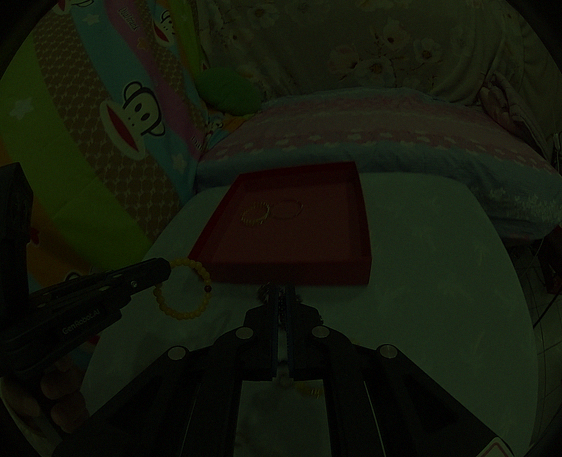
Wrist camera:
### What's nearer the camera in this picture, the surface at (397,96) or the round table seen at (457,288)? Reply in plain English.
It looks like the round table seen at (457,288) is nearer.

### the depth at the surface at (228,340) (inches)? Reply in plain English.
About 3 inches from the camera.

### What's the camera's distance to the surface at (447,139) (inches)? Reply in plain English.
It's 16 inches away.

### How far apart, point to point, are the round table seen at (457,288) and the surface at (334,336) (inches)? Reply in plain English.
Around 9 inches, point to point.

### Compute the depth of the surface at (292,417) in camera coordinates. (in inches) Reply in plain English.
Close to 6 inches.

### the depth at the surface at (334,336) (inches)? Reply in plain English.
Close to 3 inches.

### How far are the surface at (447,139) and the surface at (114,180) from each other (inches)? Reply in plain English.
Straight line: 32 inches.

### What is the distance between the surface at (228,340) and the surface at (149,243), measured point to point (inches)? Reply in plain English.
Estimated: 18 inches.

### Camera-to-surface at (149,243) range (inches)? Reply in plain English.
Estimated at 17 inches.

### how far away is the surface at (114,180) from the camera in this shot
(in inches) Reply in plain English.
I'd say 14 inches.

